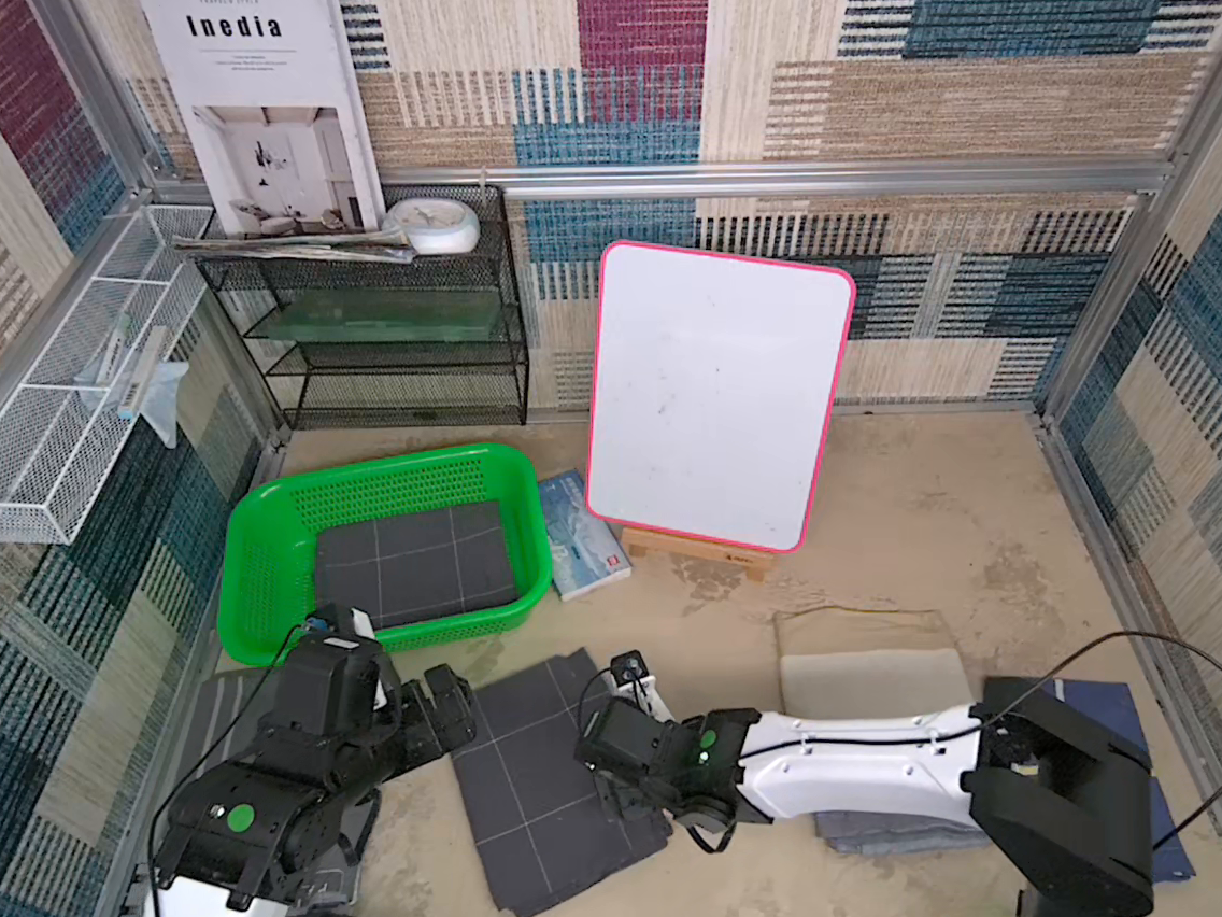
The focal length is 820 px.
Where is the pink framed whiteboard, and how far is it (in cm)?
(677, 404), 95.6 cm
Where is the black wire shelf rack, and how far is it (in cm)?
(434, 337), 95.3 cm
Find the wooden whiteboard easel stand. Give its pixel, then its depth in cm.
(756, 564), 99.9 cm
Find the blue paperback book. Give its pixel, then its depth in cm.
(590, 556), 104.6 cm
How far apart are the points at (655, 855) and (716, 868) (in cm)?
6.6
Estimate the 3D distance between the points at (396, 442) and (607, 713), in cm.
67.4
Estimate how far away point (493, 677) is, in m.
0.966
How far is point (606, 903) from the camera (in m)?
0.818
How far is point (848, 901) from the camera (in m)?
0.814
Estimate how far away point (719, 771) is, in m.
0.608
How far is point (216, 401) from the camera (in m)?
1.131
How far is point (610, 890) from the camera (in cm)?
81.9
